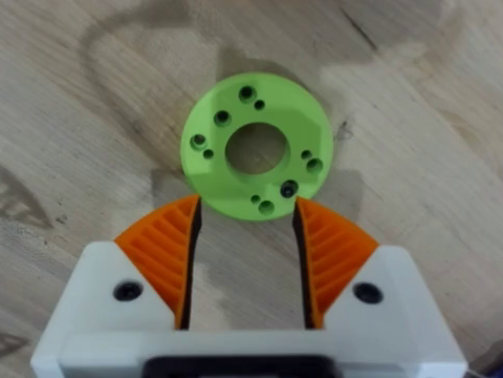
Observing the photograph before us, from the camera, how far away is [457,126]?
246mm

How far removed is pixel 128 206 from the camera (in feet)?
0.816

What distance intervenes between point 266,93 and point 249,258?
4.77 inches

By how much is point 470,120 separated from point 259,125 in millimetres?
134

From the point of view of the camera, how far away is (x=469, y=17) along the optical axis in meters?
0.221

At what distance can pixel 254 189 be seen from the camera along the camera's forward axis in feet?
0.755

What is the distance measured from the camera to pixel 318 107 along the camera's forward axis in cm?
21.4

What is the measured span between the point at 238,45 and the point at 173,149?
0.240 feet

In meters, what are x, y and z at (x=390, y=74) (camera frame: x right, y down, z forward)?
(0.082, -0.068, 0.230)

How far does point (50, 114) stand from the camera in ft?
0.726

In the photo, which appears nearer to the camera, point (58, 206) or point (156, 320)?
point (156, 320)

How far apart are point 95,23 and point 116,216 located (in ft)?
0.388

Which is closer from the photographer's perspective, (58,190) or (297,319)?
(58,190)

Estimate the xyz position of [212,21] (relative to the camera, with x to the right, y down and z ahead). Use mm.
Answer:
(-22, -92, 209)

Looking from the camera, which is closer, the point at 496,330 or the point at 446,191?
the point at 446,191

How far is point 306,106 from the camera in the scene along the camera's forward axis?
0.213 metres

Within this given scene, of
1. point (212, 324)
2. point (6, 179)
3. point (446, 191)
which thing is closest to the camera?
point (6, 179)

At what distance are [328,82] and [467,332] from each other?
23.9cm

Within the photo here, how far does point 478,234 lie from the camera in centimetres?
28.1

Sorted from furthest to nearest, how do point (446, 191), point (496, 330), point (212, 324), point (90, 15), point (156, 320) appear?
point (496, 330)
point (212, 324)
point (446, 191)
point (90, 15)
point (156, 320)

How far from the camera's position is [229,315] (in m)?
0.291

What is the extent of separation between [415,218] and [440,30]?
0.401 feet

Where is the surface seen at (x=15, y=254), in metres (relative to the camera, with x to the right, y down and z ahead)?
(-0.161, 0.044, 0.256)
